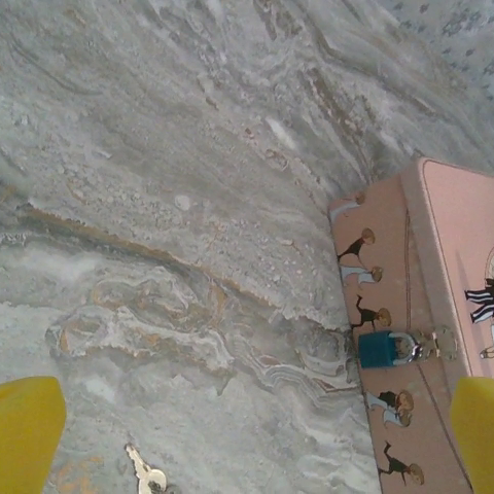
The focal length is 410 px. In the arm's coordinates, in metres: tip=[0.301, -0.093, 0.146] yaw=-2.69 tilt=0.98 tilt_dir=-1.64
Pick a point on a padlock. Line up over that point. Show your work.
Padlock: at (380, 349)
Spot straight below the gripper: (93, 398)
Gap right in the picture ≈ 0.182 m
Gap up in the picture ≈ 0.033 m
Picture right, in the arm's axes = (cos(yaw), sin(yaw)) = (cos(-2.69), sin(-2.69)) = (-0.900, -0.436)
Picture up, in the arm's axes = (-sin(yaw), cos(yaw)) = (0.436, -0.900)
Move = gap right * picture right + gap up * picture up = 0.182 * (-0.900, -0.436) + 0.033 * (0.436, -0.900) = (-0.149, -0.109) m
New position = tip + move = (0.301, -0.093) + (-0.149, -0.109) = (0.152, -0.202) m
Distance to move = sqrt((-0.149)^2 + (-0.109)^2) = 0.185 m
Lined up before the move (within 0.02 m)? 0.185 >= 0.02, so no
